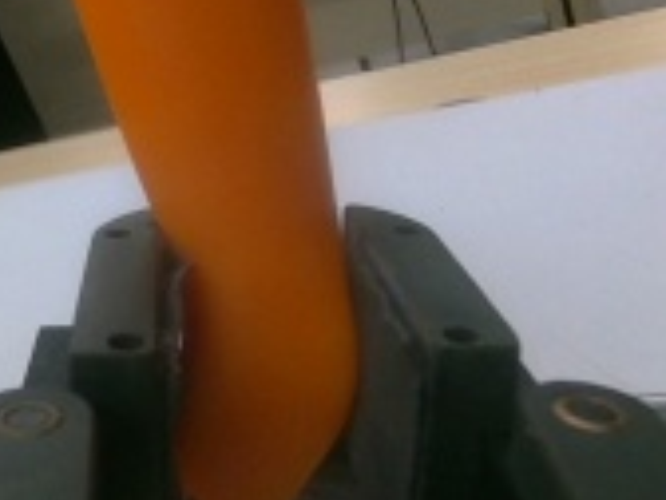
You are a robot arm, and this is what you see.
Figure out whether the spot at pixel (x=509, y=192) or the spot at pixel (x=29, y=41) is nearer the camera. the spot at pixel (x=509, y=192)
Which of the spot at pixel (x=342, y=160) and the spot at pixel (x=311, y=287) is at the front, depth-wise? the spot at pixel (x=311, y=287)
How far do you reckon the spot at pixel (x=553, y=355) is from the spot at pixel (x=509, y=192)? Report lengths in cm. 8.9cm
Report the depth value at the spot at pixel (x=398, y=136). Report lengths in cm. 39.9cm
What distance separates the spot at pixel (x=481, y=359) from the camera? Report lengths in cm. 7.5cm
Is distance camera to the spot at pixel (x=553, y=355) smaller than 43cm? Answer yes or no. yes
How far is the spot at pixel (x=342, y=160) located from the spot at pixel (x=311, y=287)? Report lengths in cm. 31.5cm
